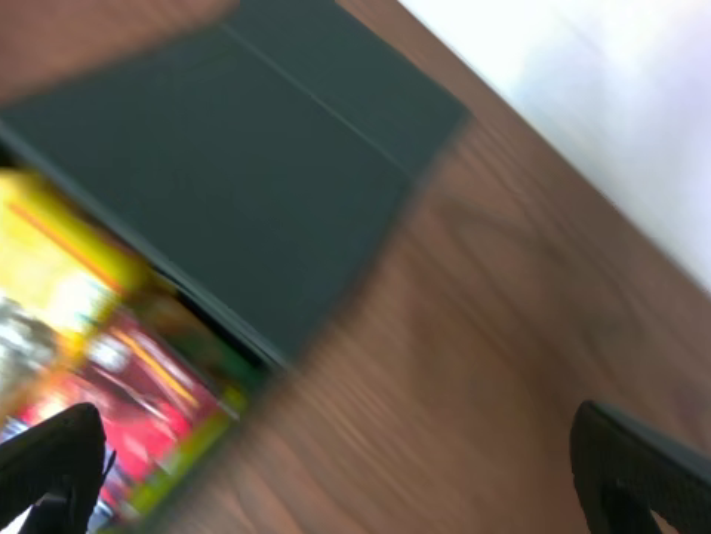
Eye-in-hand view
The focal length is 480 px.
Question: Does reaching the box at [240, 146] mean moving the hand left or right? Tell me briefly.
Answer: Left, no doubt.

Question: What is the remaining forward travel for the fingers to reach the box at [240, 146]? Round it. Tell me briefly.
Answer: 23 centimetres more.

